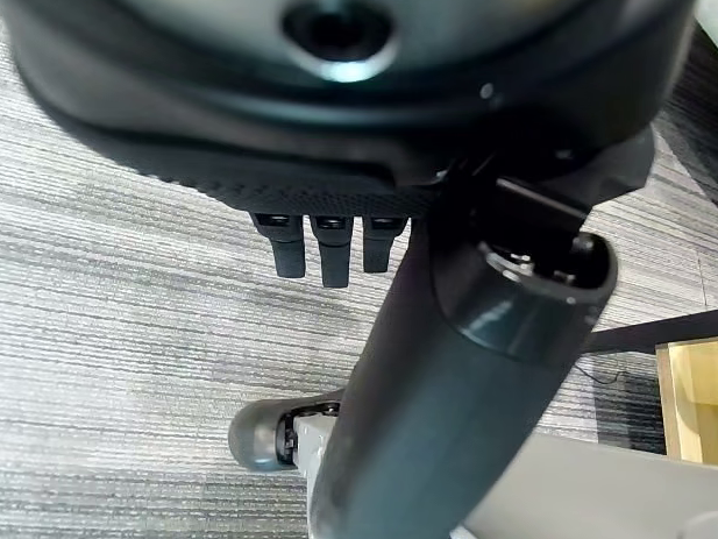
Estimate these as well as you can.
Does point x=499, y=506 fall at a range of less than 180 millimeters from the camera?
Answer:
Yep.
Say how far point x=322, y=182 is from point x=490, y=290.
Answer:
38 millimeters.
Depth of point x=225, y=170 from the viewer?
Answer:
67 millimeters.
